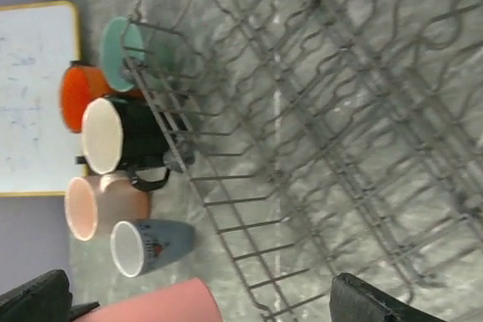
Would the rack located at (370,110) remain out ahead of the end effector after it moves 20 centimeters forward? Yep
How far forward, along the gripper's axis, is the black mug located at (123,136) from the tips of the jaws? 28.8 centimeters
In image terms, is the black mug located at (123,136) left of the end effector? Yep
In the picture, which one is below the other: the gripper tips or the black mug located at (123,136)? The gripper tips
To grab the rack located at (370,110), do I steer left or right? Right
